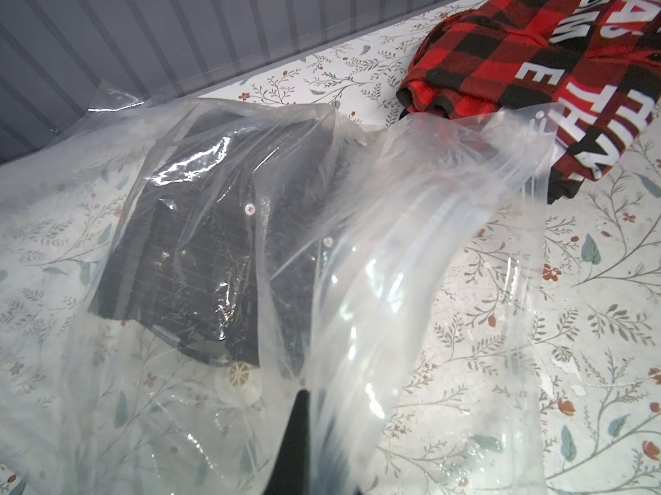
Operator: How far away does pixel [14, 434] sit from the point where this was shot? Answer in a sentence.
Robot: The distance from the camera to pixel [14, 434] is 259 mm.
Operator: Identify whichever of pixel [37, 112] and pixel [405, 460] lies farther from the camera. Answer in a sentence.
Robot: Of pixel [37, 112] and pixel [405, 460], the one sitting further away is pixel [37, 112].
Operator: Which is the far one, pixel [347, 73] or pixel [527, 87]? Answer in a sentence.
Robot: Of pixel [347, 73] and pixel [527, 87], the one sitting further away is pixel [347, 73].
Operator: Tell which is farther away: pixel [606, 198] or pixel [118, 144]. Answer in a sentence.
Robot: Of pixel [606, 198] and pixel [118, 144], the one farther from the camera is pixel [118, 144].
